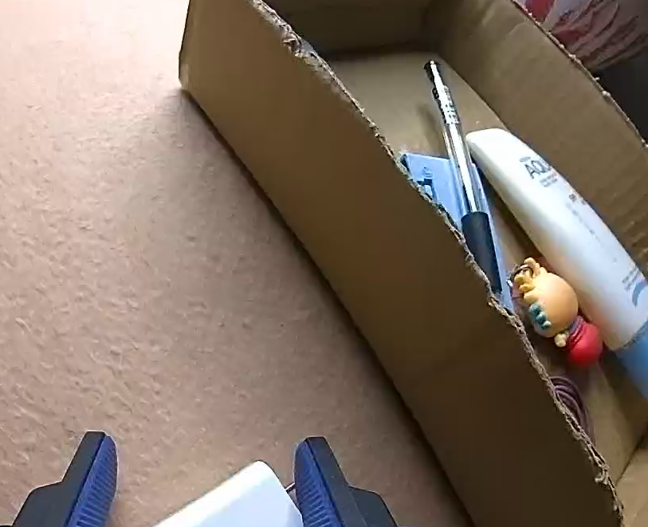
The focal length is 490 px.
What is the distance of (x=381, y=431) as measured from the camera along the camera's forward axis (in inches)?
6.02

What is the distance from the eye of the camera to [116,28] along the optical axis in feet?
0.664

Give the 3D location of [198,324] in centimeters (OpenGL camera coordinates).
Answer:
(-3.8, -1.9, -14.7)

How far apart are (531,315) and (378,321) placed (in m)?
0.070

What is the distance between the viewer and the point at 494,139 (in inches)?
8.57

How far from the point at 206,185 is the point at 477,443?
0.126m

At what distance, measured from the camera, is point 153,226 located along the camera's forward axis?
157 millimetres

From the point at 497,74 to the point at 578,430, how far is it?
0.212 metres

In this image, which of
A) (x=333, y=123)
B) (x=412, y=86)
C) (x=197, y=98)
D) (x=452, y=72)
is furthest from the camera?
(x=452, y=72)

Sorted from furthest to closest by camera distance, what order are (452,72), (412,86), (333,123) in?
(452,72)
(412,86)
(333,123)

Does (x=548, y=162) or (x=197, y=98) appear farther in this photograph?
(x=548, y=162)

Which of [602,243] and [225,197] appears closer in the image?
[225,197]

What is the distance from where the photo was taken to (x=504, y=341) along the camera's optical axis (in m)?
0.111

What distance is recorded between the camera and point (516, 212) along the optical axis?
208 millimetres

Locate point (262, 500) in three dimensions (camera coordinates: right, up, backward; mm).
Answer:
(-13, -57, -108)

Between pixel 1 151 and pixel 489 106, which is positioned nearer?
pixel 1 151

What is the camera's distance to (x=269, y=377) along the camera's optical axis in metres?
0.148

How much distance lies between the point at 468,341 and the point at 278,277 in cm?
7.0

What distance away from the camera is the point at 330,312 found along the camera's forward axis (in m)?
0.167

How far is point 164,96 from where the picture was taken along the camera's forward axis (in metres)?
0.189

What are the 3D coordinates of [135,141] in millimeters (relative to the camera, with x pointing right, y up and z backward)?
(-69, 48, -172)

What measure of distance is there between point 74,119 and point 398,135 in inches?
5.45

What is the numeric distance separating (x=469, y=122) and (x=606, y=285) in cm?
11.0
